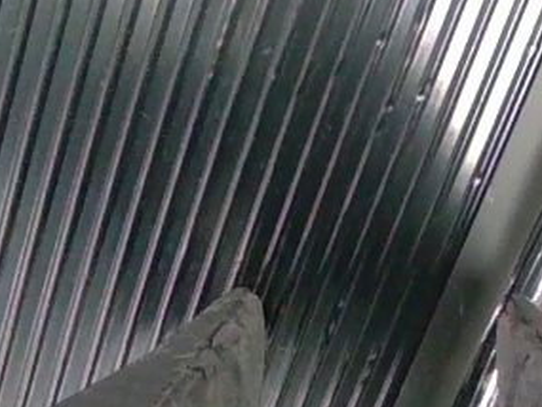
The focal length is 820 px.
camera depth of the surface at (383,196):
14.4 cm
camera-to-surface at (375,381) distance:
15.7 cm
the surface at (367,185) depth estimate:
14.4 cm
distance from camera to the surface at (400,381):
15.6 cm
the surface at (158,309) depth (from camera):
15.1 cm
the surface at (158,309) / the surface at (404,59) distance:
6.2 cm
